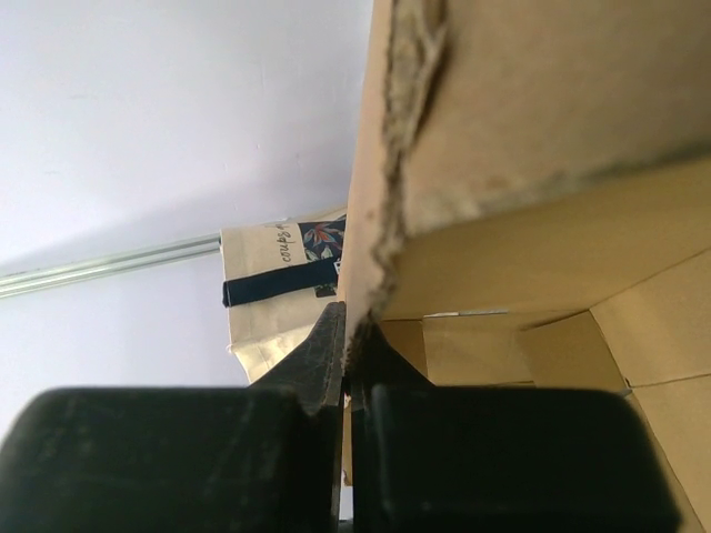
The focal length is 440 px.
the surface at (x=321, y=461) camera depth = 5.4cm
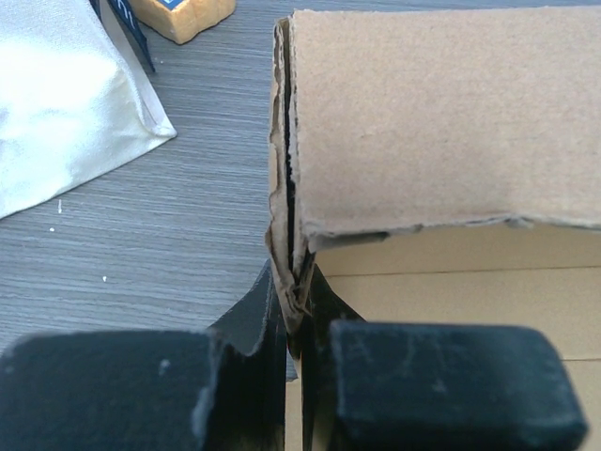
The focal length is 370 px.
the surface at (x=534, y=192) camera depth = 7.7cm
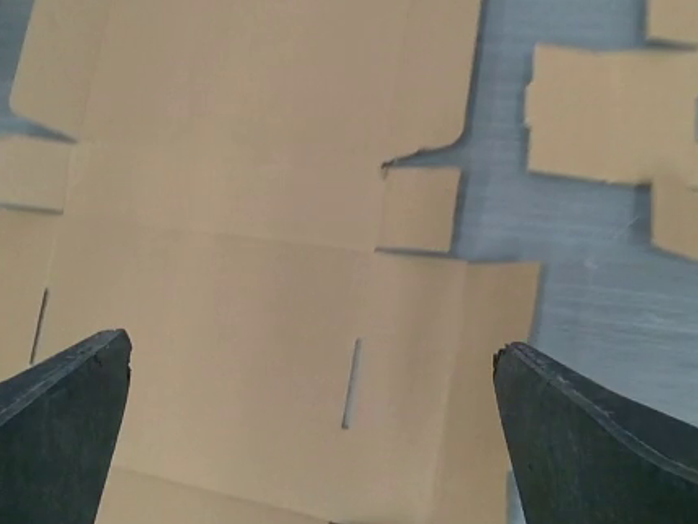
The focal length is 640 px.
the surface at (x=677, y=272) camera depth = 39.1cm
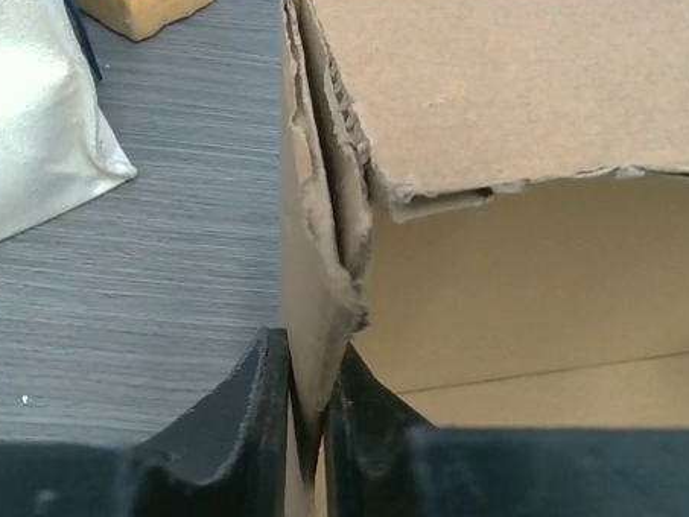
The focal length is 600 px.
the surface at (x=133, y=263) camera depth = 26.7cm
